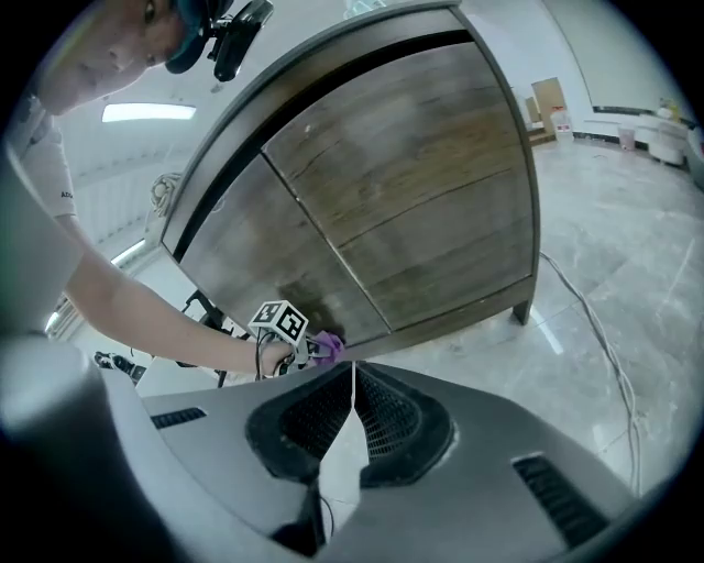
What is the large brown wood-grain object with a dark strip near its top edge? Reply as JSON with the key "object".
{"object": "cabinet"}
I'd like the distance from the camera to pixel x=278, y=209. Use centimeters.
24.5 cm
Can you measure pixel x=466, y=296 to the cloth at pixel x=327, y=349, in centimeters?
33.9 cm
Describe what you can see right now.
A person wearing a cap holds a device with a black-and-white marker cube and something purple at its tip against a wooden cabinet, in a bright room with a shiny grey floor and a cable lying on it.
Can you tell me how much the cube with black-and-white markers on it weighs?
Can't tell from a photo.
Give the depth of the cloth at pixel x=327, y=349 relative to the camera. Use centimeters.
37.7 cm
